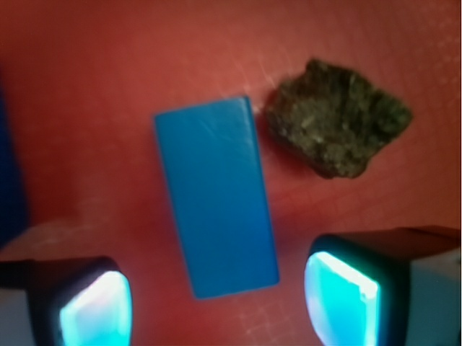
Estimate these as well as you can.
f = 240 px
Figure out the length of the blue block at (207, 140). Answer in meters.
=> 0.057 m
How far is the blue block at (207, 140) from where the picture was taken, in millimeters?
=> 68 mm
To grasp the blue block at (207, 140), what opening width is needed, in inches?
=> 1.1 in
